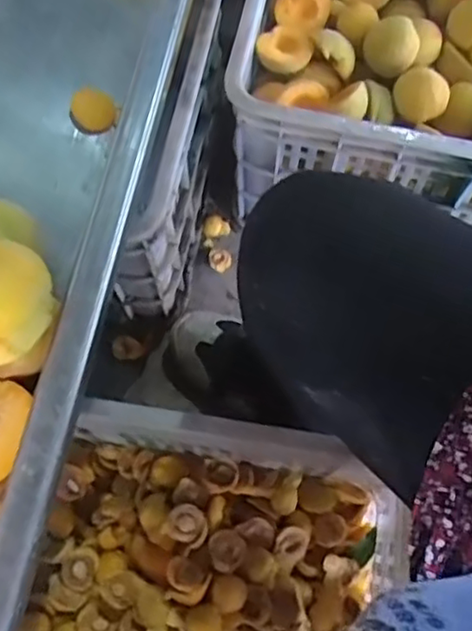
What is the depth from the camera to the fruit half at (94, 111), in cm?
46.6
